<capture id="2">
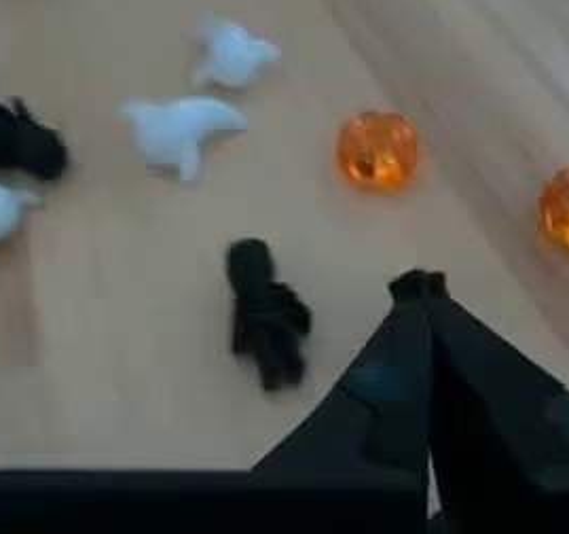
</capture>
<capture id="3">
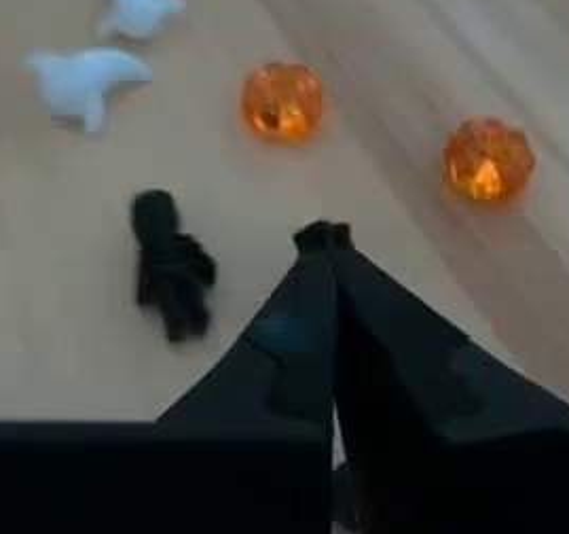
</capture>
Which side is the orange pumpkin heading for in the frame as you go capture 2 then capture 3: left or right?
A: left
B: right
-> A
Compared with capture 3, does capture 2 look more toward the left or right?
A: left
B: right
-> A
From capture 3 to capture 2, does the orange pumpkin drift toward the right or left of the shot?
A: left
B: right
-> B
